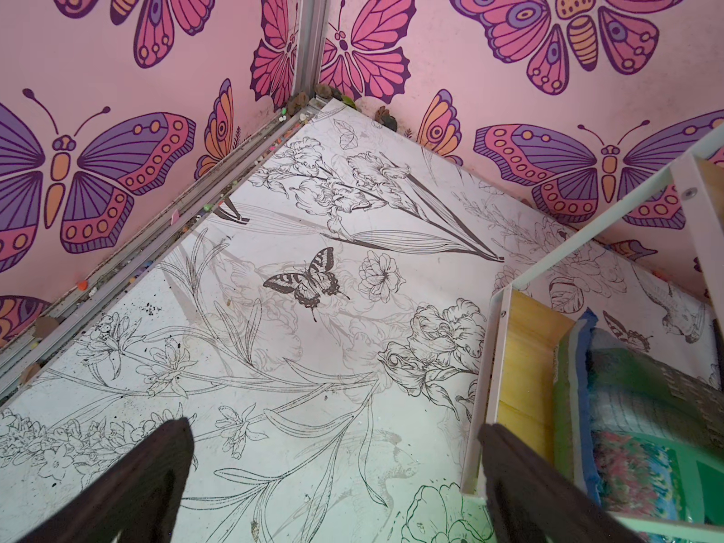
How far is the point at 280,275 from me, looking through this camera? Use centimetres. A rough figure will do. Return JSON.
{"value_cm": 32}
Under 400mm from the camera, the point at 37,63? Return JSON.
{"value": true}
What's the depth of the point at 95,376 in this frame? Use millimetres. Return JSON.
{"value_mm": 229}
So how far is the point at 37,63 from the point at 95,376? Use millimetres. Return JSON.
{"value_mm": 219}
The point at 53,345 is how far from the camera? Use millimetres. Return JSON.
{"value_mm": 233}
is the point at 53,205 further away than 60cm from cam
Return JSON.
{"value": false}
